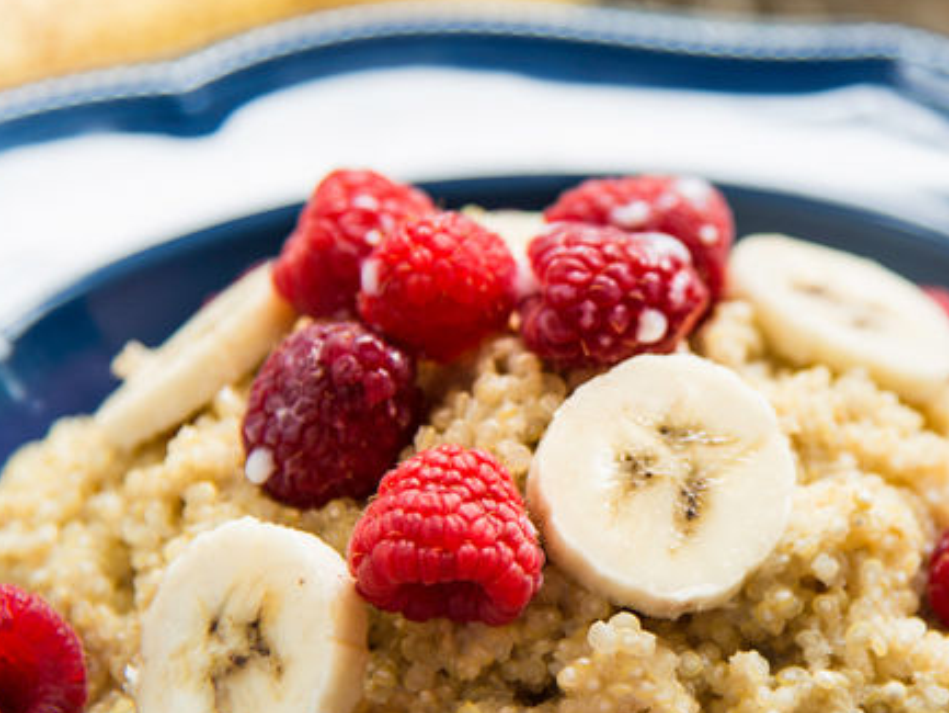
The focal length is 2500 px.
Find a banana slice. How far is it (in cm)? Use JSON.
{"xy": [248, 654], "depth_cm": 27.8}
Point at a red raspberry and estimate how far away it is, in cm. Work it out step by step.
Position in the image: (448, 540)
Edge pixels: (358, 523), (542, 560)
Apparent size = sqrt((542 - 358)^2 + (560 - 523)^2) = 188 px
Physical size ≈ 2.0 cm
Depth = focal length * physical size / apparent size = 2500 * 2.0 / 188 = 26.6 cm
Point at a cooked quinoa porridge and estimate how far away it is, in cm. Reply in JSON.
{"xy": [474, 707], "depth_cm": 27.4}
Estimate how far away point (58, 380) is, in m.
0.335
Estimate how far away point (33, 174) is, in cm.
35.2
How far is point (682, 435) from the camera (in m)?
0.291
